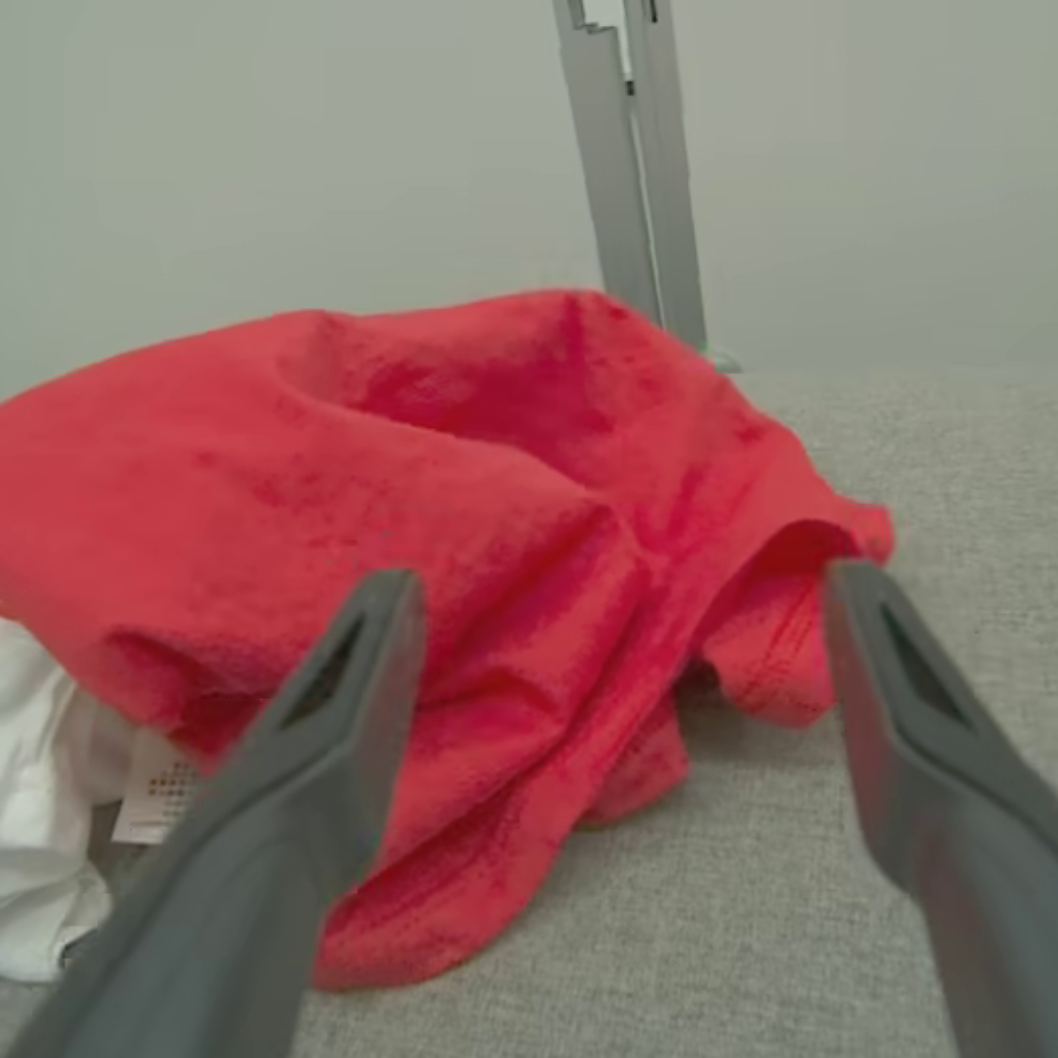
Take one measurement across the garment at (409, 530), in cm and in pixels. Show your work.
Actual size: about 14.8 cm
Opposite edges: (228, 327), (652, 802)
Size in the image = sqrt((652 - 228)^2 + (802 - 327)^2) = 637 px
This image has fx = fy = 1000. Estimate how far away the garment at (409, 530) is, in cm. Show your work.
Distance = focal length * actual size / size in the image = 1000 * 14.8 / 637 = 23.2 cm
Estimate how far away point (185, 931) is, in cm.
6.8
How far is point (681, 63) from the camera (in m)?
0.637
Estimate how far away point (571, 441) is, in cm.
30.5
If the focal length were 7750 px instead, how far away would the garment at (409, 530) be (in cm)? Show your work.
Distance = focal length * actual size / size in the image = 7750 * 14.8 / 637 = 180.1 cm
